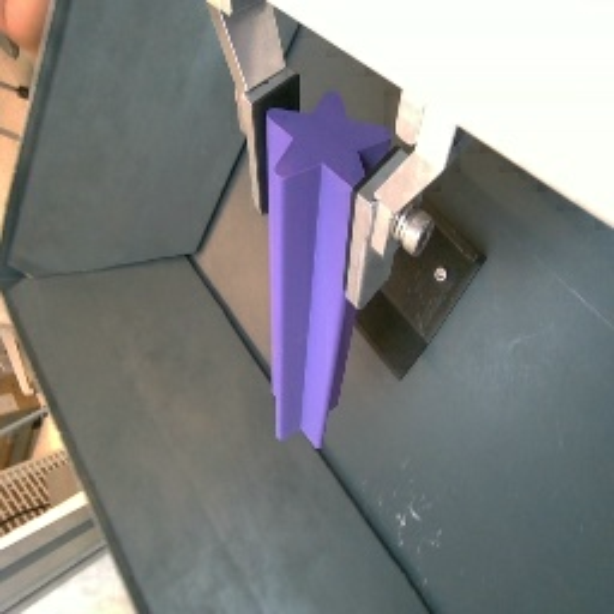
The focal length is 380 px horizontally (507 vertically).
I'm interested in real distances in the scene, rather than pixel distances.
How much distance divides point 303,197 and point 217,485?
33.1 centimetres

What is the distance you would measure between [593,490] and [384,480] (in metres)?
0.173

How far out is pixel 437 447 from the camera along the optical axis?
355 mm

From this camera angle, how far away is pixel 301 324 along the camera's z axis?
0.170 m

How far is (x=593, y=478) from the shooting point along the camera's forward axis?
295 millimetres

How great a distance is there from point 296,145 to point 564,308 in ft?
0.916

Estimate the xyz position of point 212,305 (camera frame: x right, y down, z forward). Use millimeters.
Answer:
(-112, -1, 479)

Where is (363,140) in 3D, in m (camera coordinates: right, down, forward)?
(0.022, -0.044, 0.131)

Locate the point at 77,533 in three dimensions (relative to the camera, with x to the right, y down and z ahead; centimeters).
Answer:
(-24.7, 19.0, 41.3)

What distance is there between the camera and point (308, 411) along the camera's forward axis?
0.212 meters

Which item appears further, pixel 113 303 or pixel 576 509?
pixel 113 303

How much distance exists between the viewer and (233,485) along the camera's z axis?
39.6 centimetres

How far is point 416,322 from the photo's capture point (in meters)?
0.354

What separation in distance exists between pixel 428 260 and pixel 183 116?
0.297 m

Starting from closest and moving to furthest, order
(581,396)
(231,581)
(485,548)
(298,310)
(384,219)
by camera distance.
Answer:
(384,219) < (298,310) < (581,396) < (485,548) < (231,581)

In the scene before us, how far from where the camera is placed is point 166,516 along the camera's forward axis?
38.3 cm

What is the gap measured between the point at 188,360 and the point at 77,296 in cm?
16.8

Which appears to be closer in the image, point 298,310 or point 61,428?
point 298,310

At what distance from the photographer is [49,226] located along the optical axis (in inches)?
18.45

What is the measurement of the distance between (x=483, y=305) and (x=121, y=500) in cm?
38.6

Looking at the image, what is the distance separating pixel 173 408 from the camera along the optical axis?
0.426 meters

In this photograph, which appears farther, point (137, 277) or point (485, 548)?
point (137, 277)

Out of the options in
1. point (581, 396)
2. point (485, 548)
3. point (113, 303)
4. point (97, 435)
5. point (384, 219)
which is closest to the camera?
point (384, 219)
